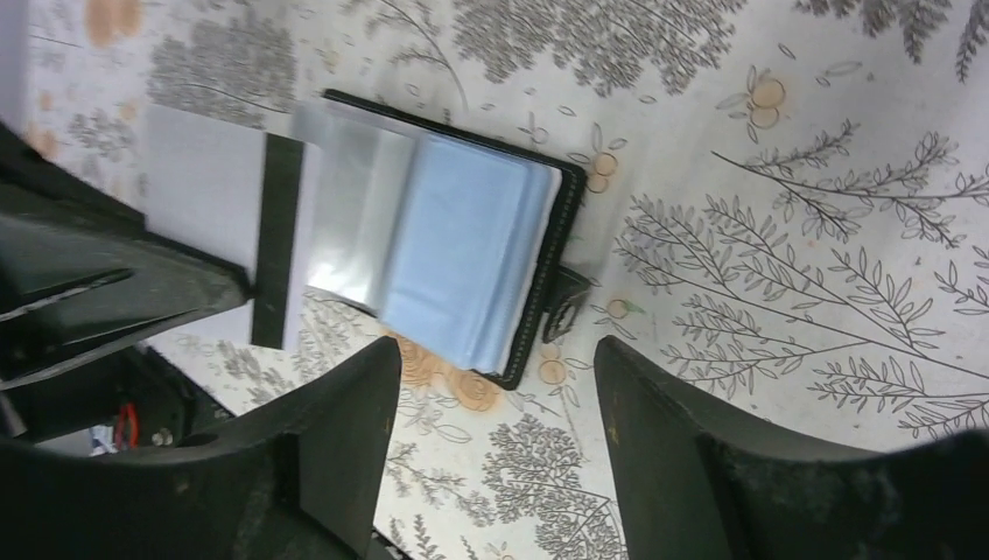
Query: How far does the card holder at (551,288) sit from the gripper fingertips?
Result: 72 mm
